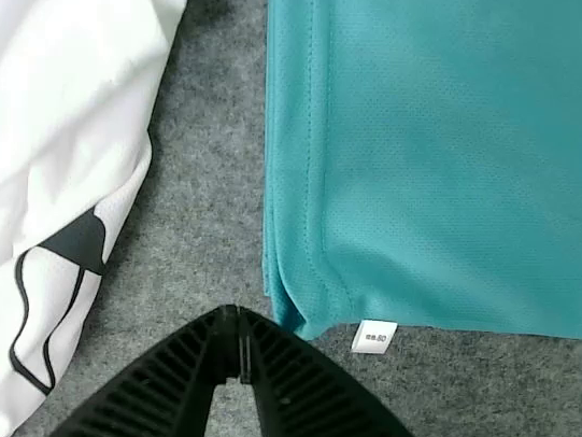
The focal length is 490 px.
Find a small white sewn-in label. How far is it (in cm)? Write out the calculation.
Position in the image: (375, 337)
Endpoints: (354, 336), (391, 339)
Size in pixels = sqrt((391 - 354)^2 + (339 - 336)^2) = 37 px
Real size ≈ 1.5 cm
Depth = focal length * real size / size in pixels = 490 * 1.5 / 37 = 19.9 cm
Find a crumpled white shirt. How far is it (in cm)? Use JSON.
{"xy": [22, 149], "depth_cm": 14.1}
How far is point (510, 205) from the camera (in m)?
0.18
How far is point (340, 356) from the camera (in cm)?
20.2
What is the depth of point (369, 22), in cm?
16.0
